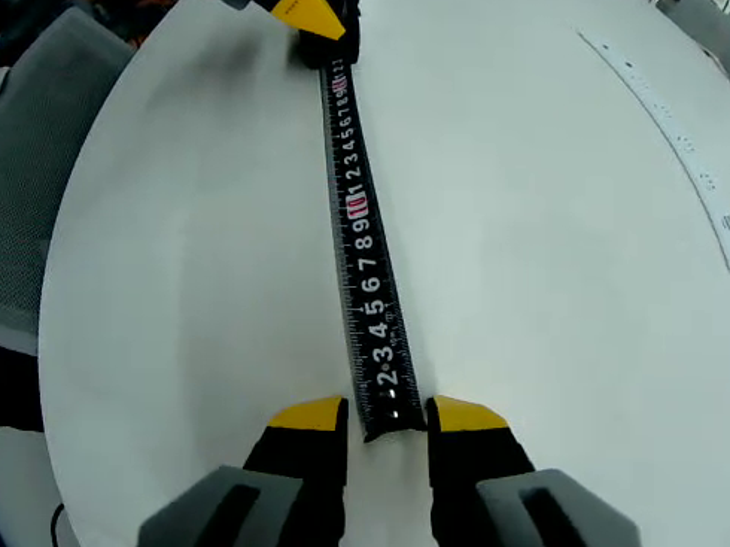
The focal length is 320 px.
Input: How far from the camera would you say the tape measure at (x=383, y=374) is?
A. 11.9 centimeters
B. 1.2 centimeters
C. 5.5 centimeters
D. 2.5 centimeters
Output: A.
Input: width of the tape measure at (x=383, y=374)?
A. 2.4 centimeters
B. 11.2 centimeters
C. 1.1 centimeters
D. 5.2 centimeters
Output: A.
